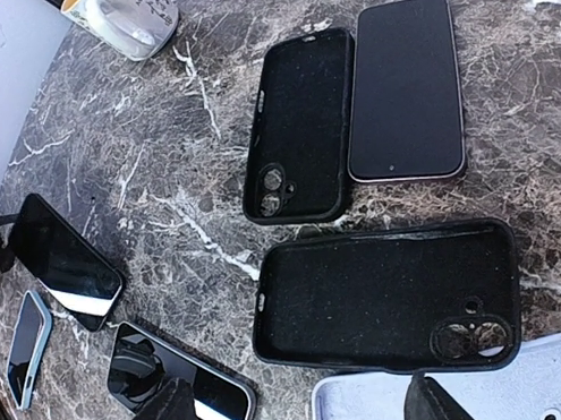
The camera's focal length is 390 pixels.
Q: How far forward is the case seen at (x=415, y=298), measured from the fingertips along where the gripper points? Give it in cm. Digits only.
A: 9
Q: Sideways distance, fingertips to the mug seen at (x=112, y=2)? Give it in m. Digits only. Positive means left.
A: 0.19
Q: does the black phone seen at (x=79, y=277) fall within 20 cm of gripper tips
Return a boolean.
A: false
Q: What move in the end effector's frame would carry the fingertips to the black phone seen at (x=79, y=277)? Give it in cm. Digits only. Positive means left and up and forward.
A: (20, -11, 19)
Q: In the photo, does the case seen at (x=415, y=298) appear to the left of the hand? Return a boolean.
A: false
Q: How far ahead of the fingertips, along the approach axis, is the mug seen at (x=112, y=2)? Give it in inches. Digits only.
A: 13
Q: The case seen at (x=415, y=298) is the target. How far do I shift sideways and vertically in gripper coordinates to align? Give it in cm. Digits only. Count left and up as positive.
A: (-6, -4)
